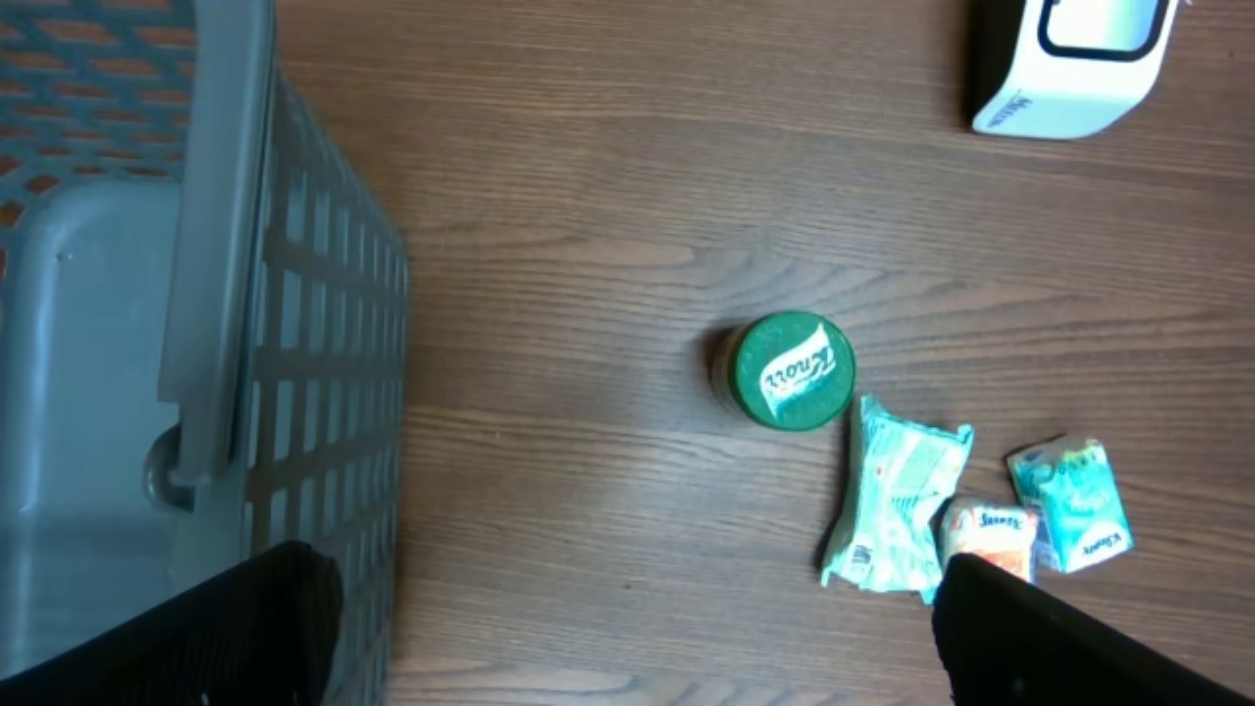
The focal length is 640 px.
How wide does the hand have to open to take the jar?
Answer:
2.6 in wide.
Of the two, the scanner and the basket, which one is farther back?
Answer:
The scanner sits farther back.
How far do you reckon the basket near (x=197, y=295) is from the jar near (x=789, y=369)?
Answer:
Somewhere around 10.4 in.
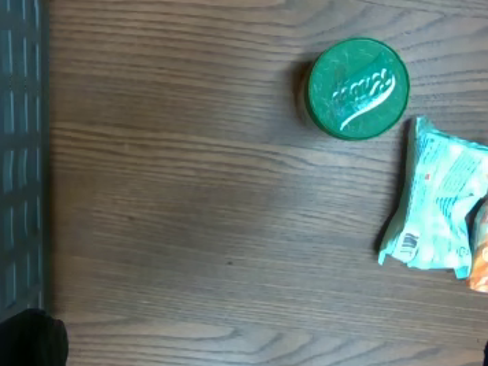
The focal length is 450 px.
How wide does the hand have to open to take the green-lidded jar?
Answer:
2.6 in wide.
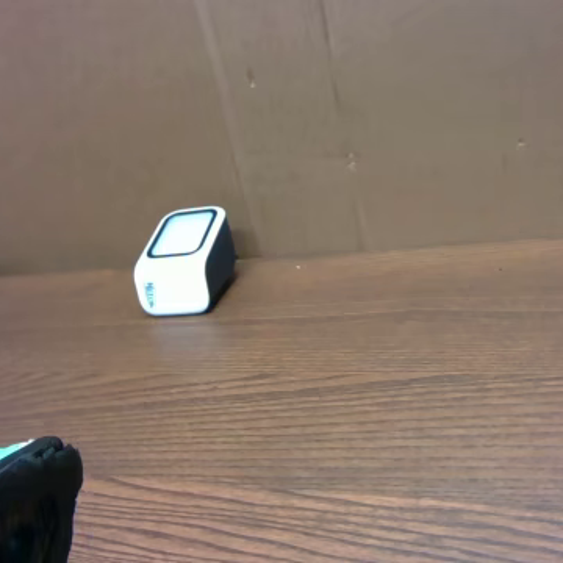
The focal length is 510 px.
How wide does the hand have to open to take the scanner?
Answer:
4.5 in wide.
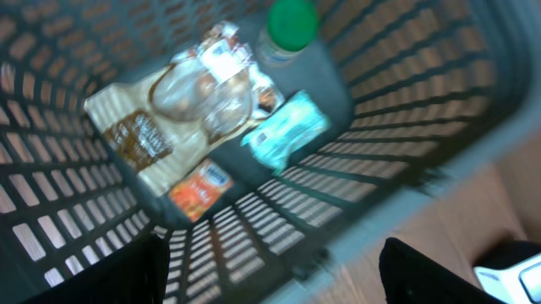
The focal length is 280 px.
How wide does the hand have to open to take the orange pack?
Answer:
2.0 in wide.
